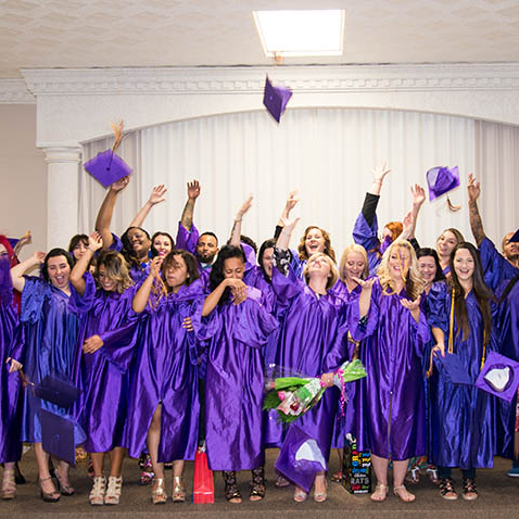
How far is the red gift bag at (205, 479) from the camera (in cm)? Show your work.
Opposite edges: (202, 448), (202, 504)
True size: about 33.2 cm
Apparent size = 504 - 448 = 56 px
Focal length: about 780 px
Depth = focal length * true size / apparent size = 780 * 33.2 / 56 = 462.4 cm
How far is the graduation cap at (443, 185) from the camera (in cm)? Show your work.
Opposite edges: (438, 166), (438, 198)
True size: about 26.1 cm
Apparent size = 198 - 166 = 32 px
Depth = focal length * true size / apparent size = 780 * 26.1 / 32 = 636.2 cm
